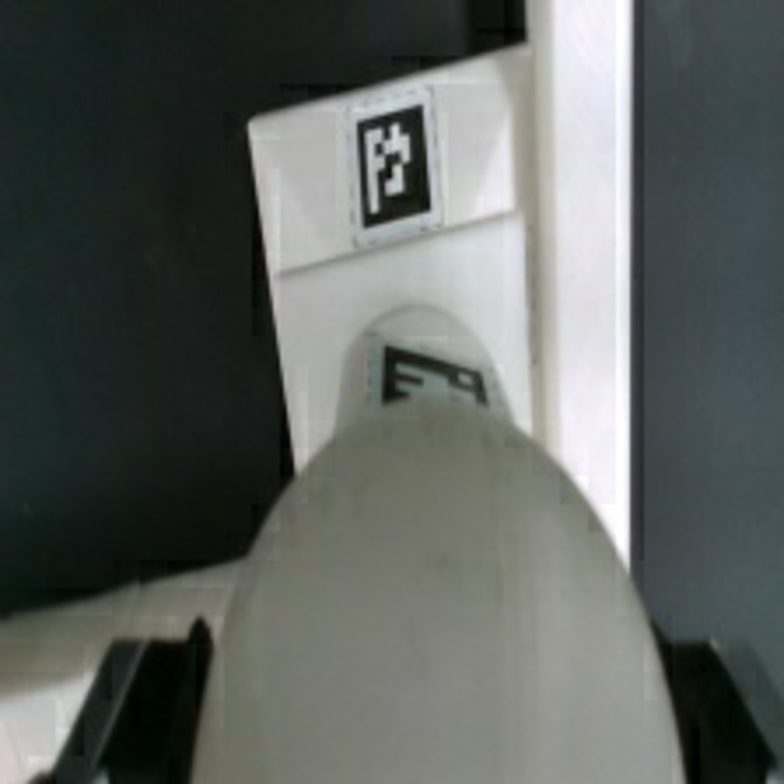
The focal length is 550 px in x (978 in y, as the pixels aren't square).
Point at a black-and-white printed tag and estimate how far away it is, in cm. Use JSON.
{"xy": [397, 190], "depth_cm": 16.7}
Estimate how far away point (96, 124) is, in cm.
18.0
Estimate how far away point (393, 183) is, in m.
0.167
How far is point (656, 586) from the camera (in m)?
0.218
